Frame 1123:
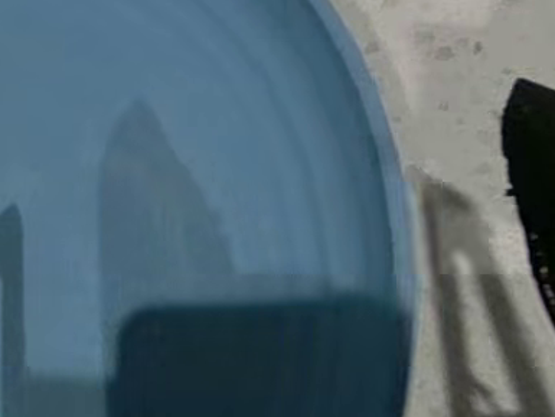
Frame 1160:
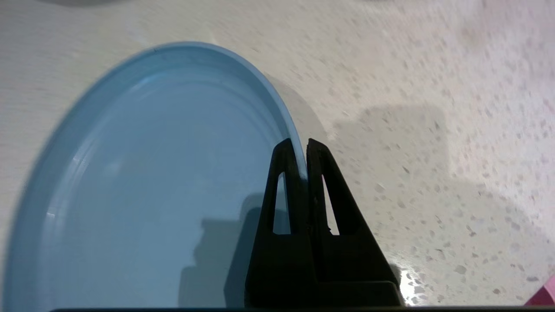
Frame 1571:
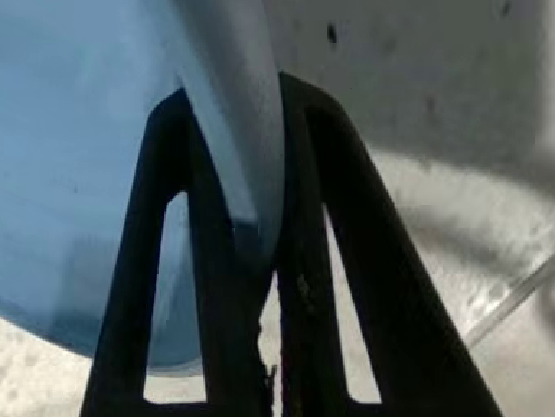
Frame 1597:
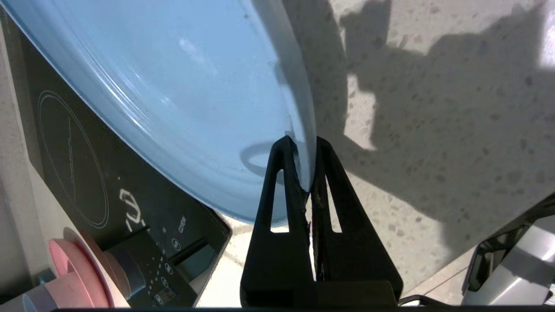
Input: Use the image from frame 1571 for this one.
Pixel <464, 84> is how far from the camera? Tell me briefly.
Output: Roughly 21.3 centimetres.
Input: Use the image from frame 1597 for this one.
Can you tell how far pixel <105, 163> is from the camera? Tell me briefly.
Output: Depth: 34.9 centimetres.
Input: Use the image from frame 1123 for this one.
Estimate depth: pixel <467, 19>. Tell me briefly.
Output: Looks like 18.3 centimetres.
